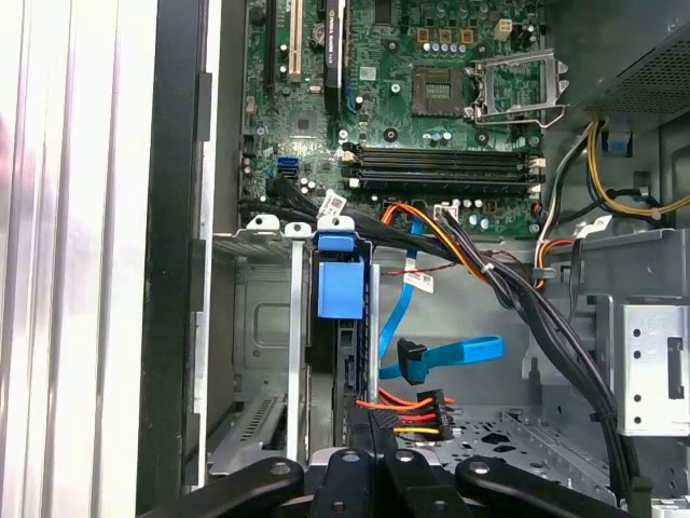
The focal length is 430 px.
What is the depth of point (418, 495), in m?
0.10
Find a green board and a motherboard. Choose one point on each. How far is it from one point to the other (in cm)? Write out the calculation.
Green board: at (288, 121), depth ≈ 34.6 cm
Motherboard: at (362, 91), depth ≈ 34.9 cm
Offset in the image plane ≈ 6.6 cm
Depth offset = 34.9 − 34.6 = 0.3 cm
Total distance = √(offset in the image plane² + depth offset²) = √(6.6² + 0.3²) = 6.6 cm
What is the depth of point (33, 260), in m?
0.35
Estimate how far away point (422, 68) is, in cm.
34.9
